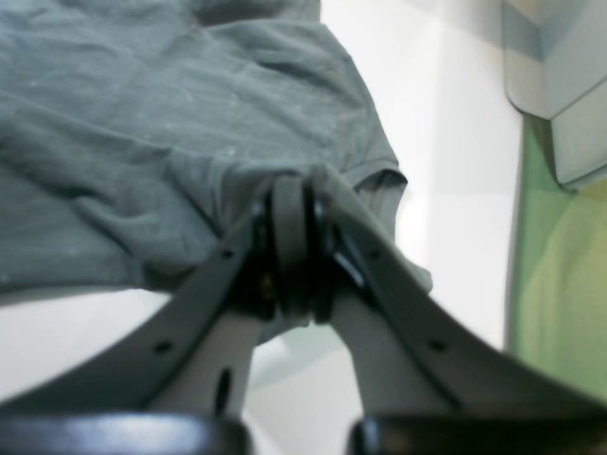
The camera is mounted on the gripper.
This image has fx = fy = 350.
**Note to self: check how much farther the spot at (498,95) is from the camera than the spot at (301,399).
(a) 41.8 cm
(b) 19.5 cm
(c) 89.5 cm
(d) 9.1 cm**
b

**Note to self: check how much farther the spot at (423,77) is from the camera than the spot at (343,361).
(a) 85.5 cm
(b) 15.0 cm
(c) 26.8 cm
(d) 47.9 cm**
b

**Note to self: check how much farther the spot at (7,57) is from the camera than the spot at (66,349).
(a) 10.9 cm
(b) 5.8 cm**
b

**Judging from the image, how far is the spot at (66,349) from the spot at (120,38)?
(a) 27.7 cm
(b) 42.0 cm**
a

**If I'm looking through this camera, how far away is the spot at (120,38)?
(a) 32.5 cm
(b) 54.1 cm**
a

